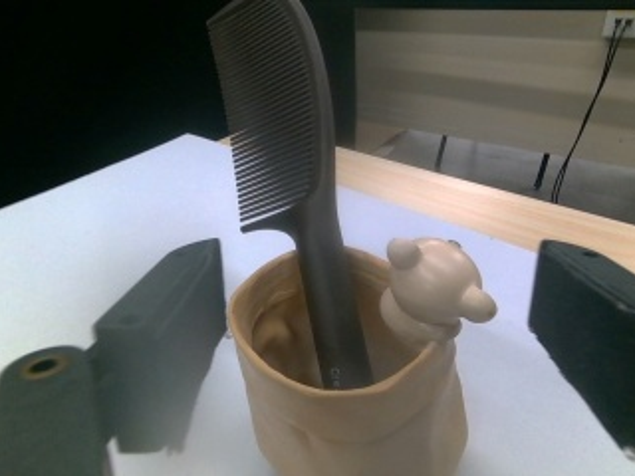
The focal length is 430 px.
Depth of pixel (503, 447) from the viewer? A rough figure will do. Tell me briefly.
Along the camera's viewing axis, pixel (503, 447) is 17 centimetres out.
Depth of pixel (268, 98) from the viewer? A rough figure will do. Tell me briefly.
Along the camera's viewing axis, pixel (268, 98) is 18 centimetres out.
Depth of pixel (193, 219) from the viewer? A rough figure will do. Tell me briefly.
Along the camera's viewing axis, pixel (193, 219) is 36 centimetres out.
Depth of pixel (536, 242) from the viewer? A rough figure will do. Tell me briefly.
Along the camera's viewing axis, pixel (536, 242) is 32 centimetres out.
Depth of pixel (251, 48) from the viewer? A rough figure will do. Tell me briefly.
Along the camera's viewing axis, pixel (251, 48) is 18 centimetres out.
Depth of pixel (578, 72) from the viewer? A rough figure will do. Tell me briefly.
Along the camera's viewing axis, pixel (578, 72) is 112 centimetres out.
